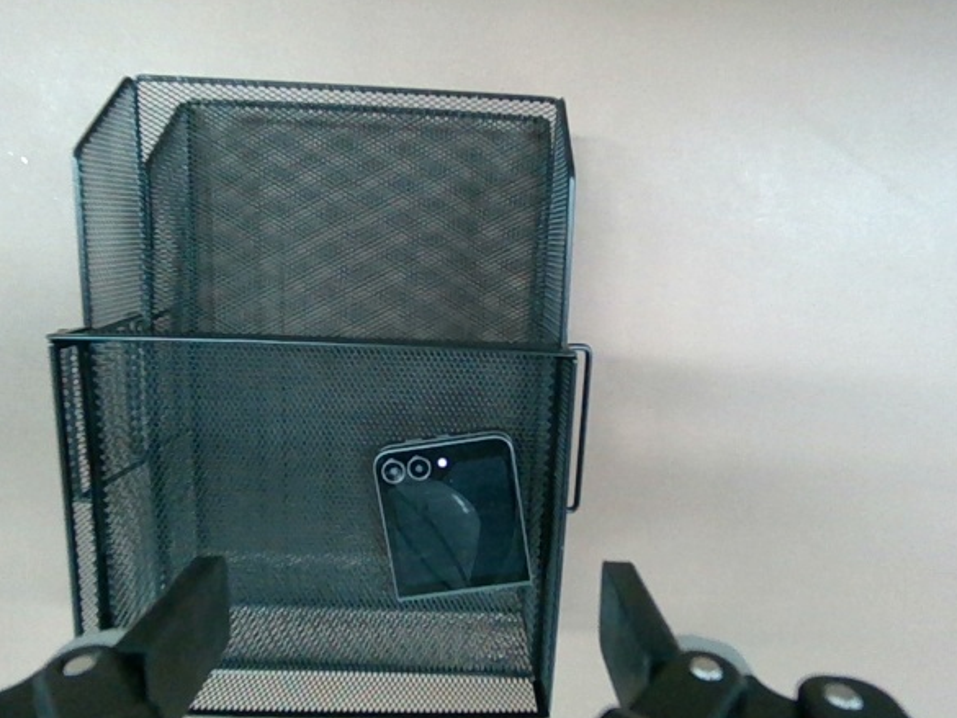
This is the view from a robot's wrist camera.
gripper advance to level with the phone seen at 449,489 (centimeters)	19.3
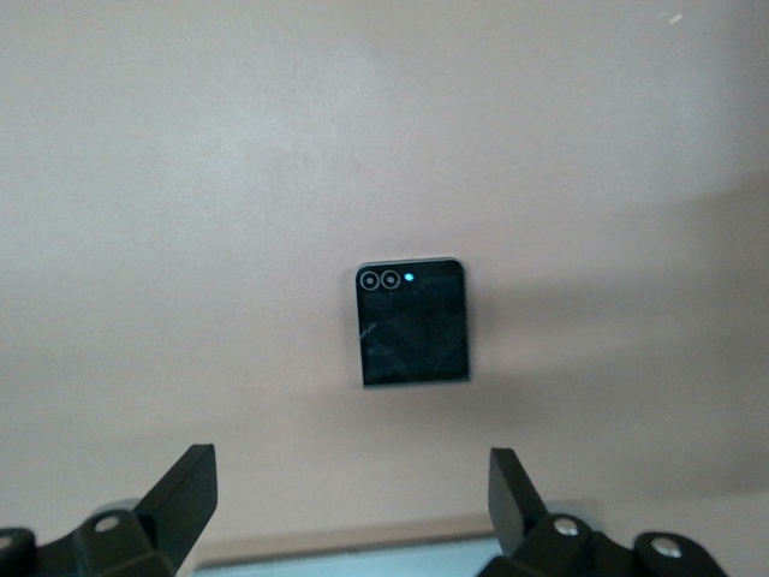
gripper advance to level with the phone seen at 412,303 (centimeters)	14.9
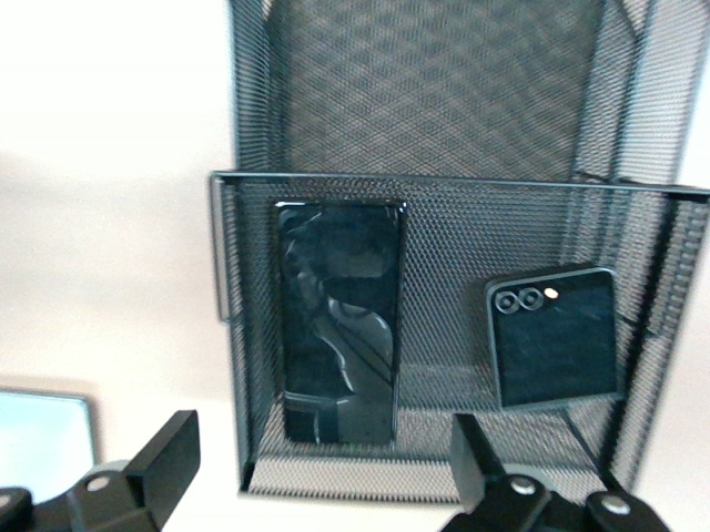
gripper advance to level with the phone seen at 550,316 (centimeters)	8.8
